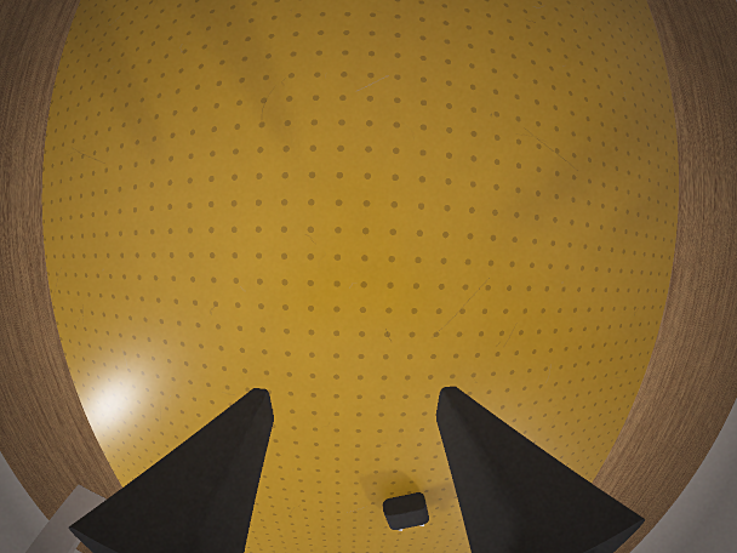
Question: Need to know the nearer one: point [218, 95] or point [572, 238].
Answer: point [218, 95]

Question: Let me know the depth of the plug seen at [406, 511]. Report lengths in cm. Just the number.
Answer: 18.4

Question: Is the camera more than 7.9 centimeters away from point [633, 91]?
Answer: Yes.

